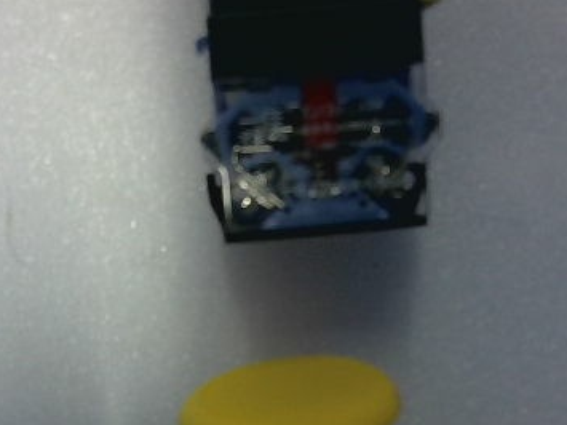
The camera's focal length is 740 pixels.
Straight-line distance, the surface at x=302, y=256 to the surface at x=47, y=230: 51 mm.
The distance of the surface at x=211, y=337 from the surface at x=392, y=45 is about 67 mm.
Between the surface at x=328, y=56 and the surface at x=47, y=230, the one more in the foreground is the surface at x=328, y=56.
In this photo, of the surface at x=392, y=45 and the surface at x=211, y=337, the more distant one is the surface at x=211, y=337.
Of the surface at x=302, y=256 and the surface at x=355, y=5, the one with the larger depth is the surface at x=302, y=256.
The camera's distance to the surface at x=376, y=135 comes out to 117 mm.
